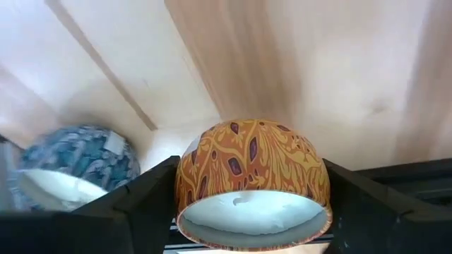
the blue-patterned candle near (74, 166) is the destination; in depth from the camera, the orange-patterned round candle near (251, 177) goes farther
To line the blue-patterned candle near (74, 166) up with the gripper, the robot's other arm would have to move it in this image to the right.
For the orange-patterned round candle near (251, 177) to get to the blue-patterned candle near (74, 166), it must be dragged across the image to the left.
